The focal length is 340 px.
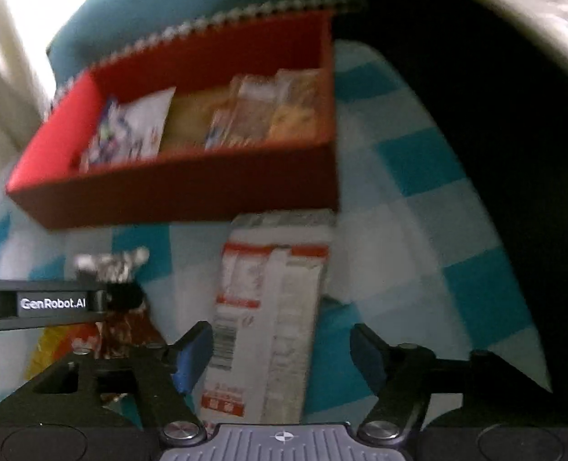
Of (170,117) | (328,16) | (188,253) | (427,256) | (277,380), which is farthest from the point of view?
(170,117)

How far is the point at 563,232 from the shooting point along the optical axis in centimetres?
11.9

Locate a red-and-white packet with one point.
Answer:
[271, 289]

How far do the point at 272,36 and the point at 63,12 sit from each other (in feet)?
0.937

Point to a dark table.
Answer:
(557, 80)

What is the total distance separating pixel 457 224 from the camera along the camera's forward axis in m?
0.200

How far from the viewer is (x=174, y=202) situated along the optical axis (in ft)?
0.723

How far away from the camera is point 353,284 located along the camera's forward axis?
7.64 inches

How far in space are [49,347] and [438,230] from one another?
281 millimetres

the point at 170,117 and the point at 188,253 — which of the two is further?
the point at 170,117

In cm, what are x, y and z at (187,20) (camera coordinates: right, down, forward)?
(-9.9, -21.8, 29.1)

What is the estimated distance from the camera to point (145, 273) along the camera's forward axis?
0.227m

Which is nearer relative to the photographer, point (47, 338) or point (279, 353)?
point (279, 353)

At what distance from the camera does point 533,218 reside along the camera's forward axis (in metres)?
0.146

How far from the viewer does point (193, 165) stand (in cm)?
18.6

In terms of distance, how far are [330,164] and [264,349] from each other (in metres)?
0.103

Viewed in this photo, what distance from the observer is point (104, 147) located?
269 millimetres

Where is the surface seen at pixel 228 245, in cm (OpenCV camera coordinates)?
(-3.4, 0.9, 20.5)

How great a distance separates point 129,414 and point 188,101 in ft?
0.972
